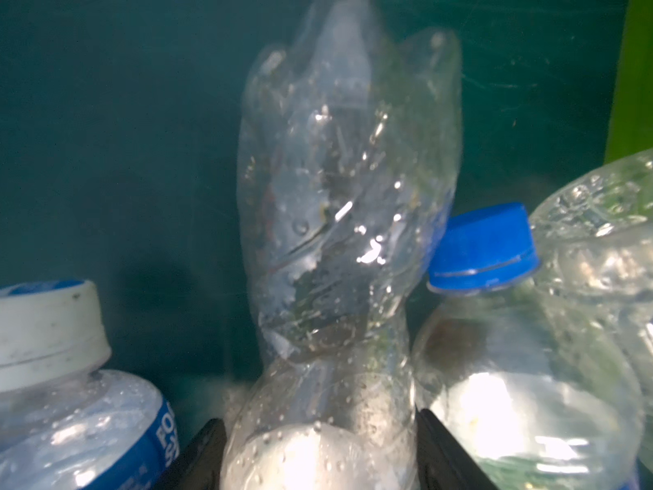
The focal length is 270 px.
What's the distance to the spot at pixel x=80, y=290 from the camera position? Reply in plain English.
The spot at pixel x=80, y=290 has a depth from the camera of 76 millimetres.

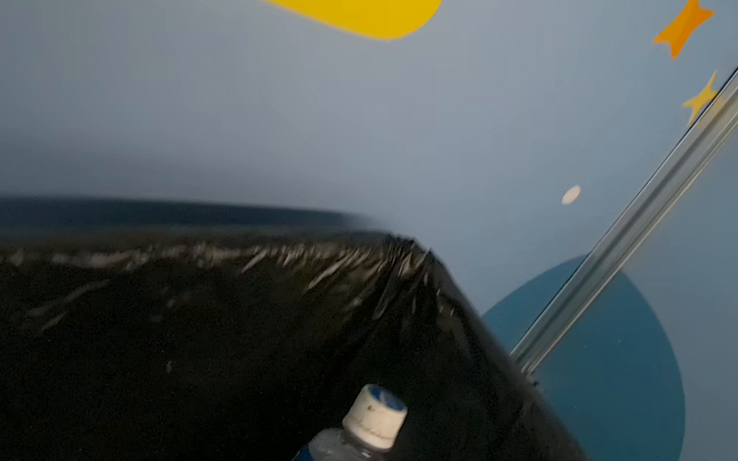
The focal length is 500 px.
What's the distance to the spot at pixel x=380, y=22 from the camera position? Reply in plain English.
The spot at pixel x=380, y=22 has a depth from the camera of 279 millimetres.

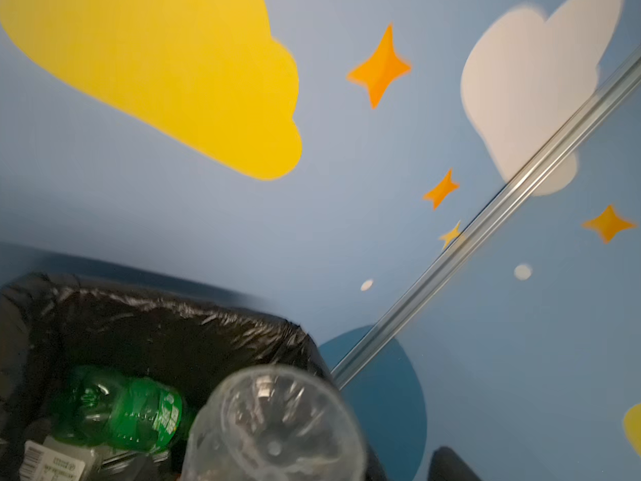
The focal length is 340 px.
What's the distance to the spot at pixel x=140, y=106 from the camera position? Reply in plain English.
The spot at pixel x=140, y=106 has a depth from the camera of 244 millimetres.

